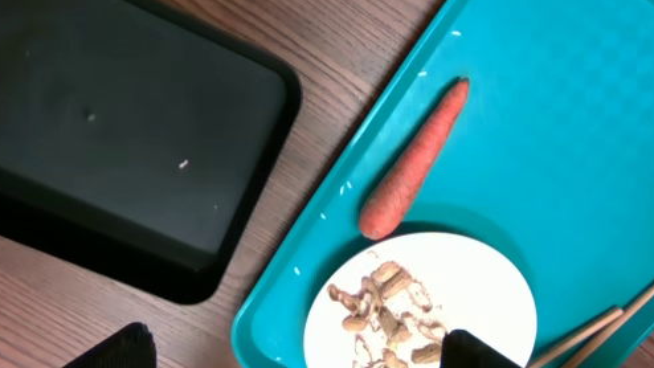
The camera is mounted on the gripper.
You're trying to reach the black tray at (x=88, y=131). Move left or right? left
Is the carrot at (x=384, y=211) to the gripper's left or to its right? right
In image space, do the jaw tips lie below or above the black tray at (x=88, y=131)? below
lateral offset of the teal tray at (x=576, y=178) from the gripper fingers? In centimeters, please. right by 21.4 cm
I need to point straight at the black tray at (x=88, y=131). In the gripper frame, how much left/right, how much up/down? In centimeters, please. left by 15.3 cm / down by 2.4 cm
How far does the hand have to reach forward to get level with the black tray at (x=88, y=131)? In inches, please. 9.0 in
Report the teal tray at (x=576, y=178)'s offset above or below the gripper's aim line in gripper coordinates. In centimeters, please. down by 6.1 cm
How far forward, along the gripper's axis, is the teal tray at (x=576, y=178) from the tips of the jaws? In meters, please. 0.231 m
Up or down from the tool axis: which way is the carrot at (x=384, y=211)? down
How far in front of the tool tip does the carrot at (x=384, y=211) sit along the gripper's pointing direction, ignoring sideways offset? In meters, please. 0.199 m
